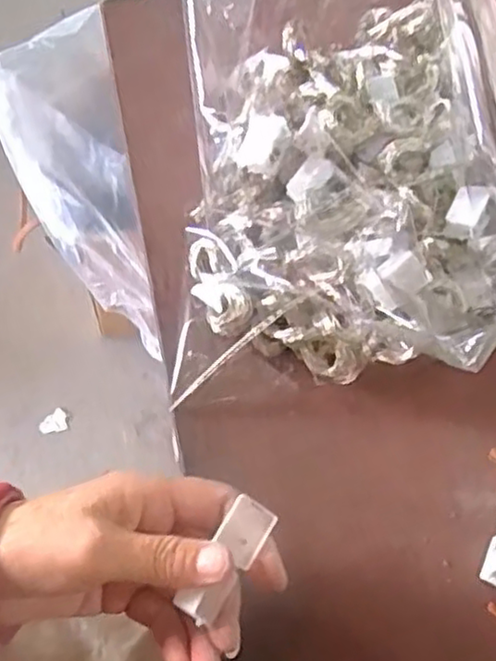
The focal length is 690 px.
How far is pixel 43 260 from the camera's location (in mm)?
1176

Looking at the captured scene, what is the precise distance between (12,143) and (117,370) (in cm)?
43.0

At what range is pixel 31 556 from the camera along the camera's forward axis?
26.3 cm

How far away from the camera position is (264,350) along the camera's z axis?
1.300ft

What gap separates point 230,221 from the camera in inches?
15.96

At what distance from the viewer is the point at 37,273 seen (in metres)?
1.181

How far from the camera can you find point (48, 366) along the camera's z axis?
1.173m

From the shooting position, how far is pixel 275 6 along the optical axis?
0.640m

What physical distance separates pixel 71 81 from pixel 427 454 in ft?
2.630

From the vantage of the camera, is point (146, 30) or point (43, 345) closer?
point (146, 30)

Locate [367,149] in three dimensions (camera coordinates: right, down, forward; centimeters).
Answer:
(6.3, -9.5, 38.7)

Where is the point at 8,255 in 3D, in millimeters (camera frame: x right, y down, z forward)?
(-419, -130, 1183)

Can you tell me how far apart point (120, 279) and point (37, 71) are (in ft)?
1.035

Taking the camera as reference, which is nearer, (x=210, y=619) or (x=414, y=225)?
(x=210, y=619)

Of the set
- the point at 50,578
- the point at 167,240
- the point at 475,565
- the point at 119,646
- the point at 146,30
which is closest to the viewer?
the point at 50,578

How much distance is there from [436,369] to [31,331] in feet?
3.001

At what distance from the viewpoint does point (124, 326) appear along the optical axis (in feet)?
3.670

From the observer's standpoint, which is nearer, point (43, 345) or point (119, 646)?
point (119, 646)

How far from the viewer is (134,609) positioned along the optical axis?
12.01 inches

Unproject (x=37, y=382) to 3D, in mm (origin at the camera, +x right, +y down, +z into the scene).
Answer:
(-369, 91, 1172)

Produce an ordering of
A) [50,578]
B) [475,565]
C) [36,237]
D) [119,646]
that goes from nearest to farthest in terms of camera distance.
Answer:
1. [50,578]
2. [475,565]
3. [119,646]
4. [36,237]

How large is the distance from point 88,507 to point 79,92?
0.845 m
